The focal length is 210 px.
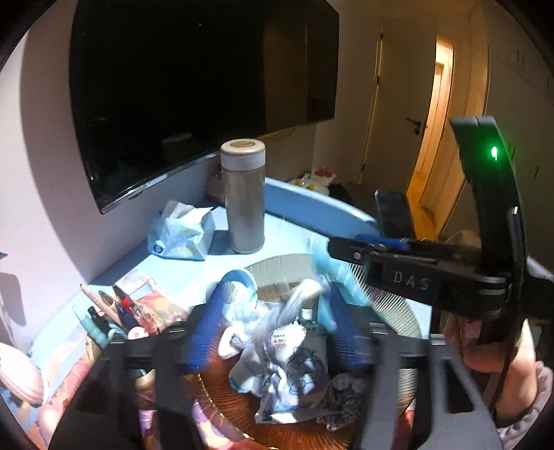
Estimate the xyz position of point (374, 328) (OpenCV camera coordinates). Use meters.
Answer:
(0.040, 0.039, 0.071)

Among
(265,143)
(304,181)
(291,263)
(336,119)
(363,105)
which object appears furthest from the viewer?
(363,105)

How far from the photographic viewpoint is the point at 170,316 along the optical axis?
271mm

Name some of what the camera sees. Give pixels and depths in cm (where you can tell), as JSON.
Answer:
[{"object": "tissue pack", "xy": [179, 230], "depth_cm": 36.2}, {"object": "grey thermos", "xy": [243, 196], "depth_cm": 32.7}, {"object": "ribbed brown bowl", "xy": [221, 398]}, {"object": "grey patterned cloth", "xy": [294, 301]}, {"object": "wall-mounted TV", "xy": [193, 87], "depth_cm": 26.3}]

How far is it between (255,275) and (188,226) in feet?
0.53

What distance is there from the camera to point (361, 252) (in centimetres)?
14.6

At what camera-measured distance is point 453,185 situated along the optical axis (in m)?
1.55

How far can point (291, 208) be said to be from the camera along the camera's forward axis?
1.552 ft

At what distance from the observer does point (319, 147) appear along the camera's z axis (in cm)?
114.6

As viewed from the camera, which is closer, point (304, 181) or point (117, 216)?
point (117, 216)

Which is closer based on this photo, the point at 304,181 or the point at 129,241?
the point at 129,241

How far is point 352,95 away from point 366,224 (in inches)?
59.14

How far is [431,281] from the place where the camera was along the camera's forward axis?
0.242 ft

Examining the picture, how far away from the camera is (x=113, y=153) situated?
0.21m

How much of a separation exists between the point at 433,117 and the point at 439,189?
1050 mm

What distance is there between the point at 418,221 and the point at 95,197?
244.1cm

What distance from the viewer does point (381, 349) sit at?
6.0cm

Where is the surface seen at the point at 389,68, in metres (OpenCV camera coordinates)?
(1.093, -1.553, 1.351)
